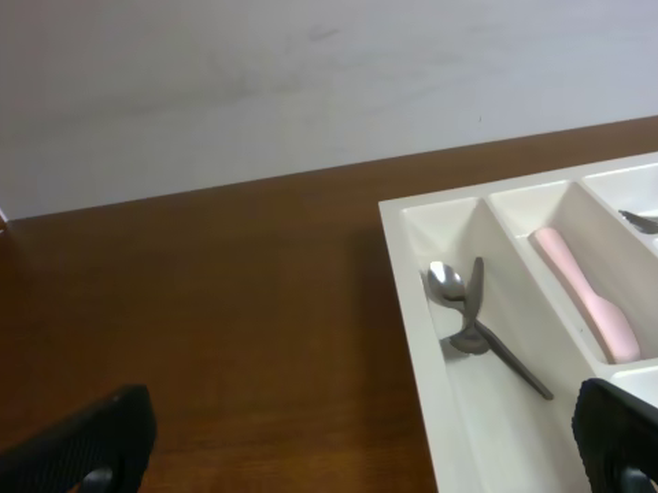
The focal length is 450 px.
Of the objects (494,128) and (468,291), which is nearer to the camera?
(468,291)

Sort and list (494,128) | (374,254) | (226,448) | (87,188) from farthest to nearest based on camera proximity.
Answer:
(87,188) > (494,128) > (374,254) > (226,448)

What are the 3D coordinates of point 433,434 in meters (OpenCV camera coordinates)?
(0.049, 0.088, 0.204)

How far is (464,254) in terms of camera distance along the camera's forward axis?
1.284 ft

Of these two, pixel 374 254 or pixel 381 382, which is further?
pixel 374 254

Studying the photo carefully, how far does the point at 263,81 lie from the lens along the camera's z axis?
56.7cm

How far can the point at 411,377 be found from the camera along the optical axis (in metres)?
0.299

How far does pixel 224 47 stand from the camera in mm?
549

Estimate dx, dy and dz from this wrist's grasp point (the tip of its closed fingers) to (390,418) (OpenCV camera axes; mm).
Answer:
(31, 75, 183)

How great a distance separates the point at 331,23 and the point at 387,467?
0.479 m

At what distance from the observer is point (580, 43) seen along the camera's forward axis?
0.515 metres

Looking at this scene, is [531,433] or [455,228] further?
[455,228]

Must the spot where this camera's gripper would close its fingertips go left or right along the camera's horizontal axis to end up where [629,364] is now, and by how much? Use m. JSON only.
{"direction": "right", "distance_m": 0.143}

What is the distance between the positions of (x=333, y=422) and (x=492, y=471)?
100 mm

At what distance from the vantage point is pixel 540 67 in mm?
534

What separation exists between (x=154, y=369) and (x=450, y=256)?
10.41 inches

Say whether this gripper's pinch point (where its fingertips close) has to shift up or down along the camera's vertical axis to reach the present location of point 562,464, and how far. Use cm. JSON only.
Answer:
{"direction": "down", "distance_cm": 8.3}

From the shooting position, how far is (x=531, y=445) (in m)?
0.239

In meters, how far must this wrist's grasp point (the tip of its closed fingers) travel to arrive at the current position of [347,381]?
0.222

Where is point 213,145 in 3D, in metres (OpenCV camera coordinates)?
(-0.155, -0.136, 0.617)

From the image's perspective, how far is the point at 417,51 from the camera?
0.535 m

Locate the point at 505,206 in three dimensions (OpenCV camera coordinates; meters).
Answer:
(0.156, -0.036, 0.381)

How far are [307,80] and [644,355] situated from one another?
0.467 m

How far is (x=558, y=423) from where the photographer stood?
0.806 feet

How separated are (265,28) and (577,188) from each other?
0.395m

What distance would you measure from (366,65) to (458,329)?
36.8 centimetres

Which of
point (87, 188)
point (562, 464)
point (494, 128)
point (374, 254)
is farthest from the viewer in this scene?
point (87, 188)
